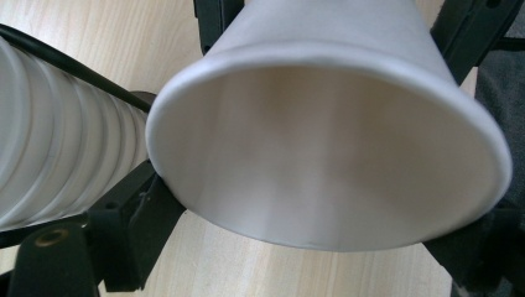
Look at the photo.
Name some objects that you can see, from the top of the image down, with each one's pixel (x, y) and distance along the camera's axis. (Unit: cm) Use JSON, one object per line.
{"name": "dark gray fabric", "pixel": [500, 84], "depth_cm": 26.5}
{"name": "white paper cup stack", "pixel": [65, 141], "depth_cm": 11.5}

